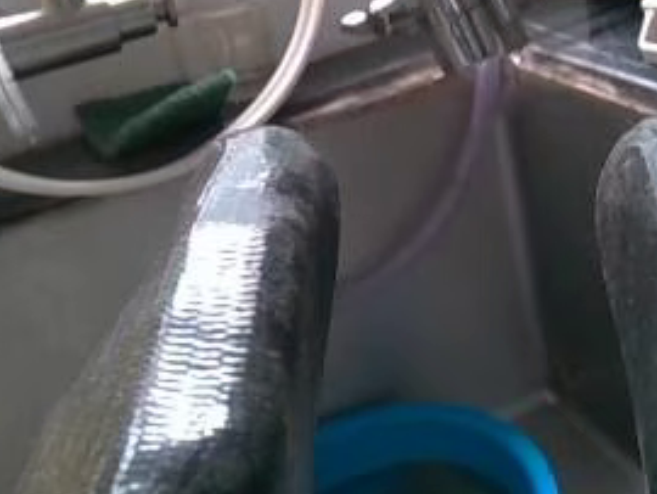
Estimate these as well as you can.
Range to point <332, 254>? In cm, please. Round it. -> The z-distance from the camera to point <332, 254> is 9 cm.
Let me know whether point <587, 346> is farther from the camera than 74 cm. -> No.
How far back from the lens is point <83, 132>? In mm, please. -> From the lens, point <83, 132> is about 492 mm away.
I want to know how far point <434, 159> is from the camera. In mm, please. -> Point <434, 159> is at a depth of 516 mm.
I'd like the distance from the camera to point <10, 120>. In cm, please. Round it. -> Point <10, 120> is at a depth of 43 cm.
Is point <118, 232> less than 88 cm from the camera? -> Yes.
